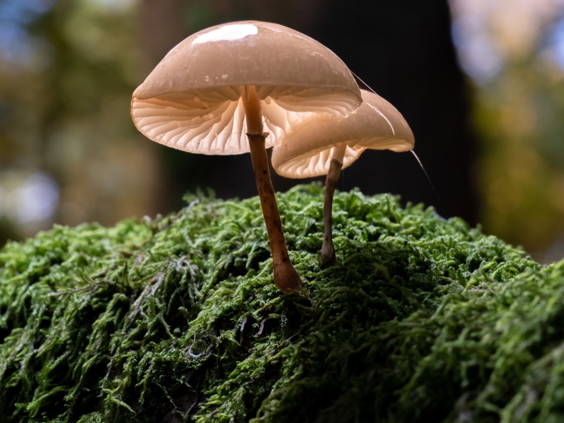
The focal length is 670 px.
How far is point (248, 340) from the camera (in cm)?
15.7
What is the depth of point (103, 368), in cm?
16.9
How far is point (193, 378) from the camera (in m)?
0.156
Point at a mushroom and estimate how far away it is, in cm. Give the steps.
Pixel: (243, 104)
Endpoints: (185, 40), (302, 286)
Size in the image = √((302 - 185)² + (286 - 40)²) = 272 px
Real size ≈ 6.2 cm
Depth = focal length × real size / size in the image = 670 × 6.2 / 272 = 15.3 cm
